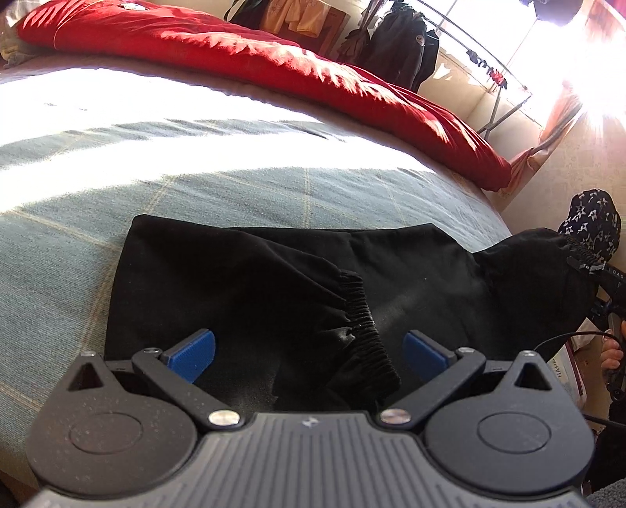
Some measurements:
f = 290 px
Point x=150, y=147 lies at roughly 31.2 centimetres from the camera.
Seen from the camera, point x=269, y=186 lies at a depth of 35.2 centimetres.
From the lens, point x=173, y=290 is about 19.6 centimetres away.
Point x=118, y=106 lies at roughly 35.2 centimetres from the camera.
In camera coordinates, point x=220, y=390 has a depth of 16.8 centimetres.
